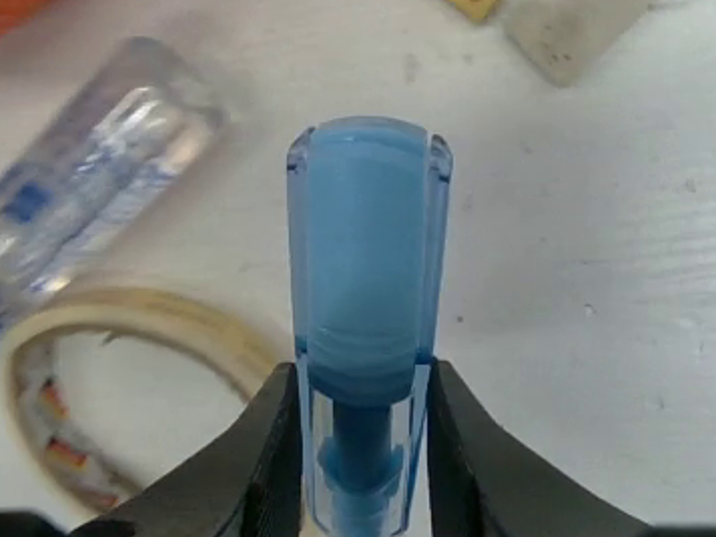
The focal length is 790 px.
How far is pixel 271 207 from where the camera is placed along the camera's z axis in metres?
0.22

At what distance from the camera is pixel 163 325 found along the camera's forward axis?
8.50 inches

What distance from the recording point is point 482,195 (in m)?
0.20

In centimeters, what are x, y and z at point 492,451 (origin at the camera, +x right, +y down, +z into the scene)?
(1.7, 2.3, 9.8)

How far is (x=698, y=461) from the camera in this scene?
0.21 m

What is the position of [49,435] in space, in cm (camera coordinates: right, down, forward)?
(-9.3, 5.0, 23.8)

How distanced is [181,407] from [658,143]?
0.504 ft

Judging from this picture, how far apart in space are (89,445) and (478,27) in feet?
0.55

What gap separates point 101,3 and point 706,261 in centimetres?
17.3

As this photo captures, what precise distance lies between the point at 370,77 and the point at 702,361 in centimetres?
11.4

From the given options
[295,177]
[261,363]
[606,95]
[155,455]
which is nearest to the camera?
[295,177]

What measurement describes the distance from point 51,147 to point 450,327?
0.12m

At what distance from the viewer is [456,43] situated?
7.78 inches

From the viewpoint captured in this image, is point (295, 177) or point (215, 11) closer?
point (295, 177)

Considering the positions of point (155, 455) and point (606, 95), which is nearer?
point (606, 95)

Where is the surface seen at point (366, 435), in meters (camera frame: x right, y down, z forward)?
(0.001, 0.030, 0.144)

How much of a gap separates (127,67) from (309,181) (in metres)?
0.09

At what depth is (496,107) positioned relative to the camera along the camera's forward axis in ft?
0.65

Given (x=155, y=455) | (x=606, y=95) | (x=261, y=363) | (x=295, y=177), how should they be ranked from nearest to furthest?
(x=295, y=177), (x=606, y=95), (x=261, y=363), (x=155, y=455)

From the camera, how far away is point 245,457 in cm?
9.8

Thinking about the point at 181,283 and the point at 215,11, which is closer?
the point at 215,11

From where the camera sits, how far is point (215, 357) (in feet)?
0.70

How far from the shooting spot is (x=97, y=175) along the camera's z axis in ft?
0.67
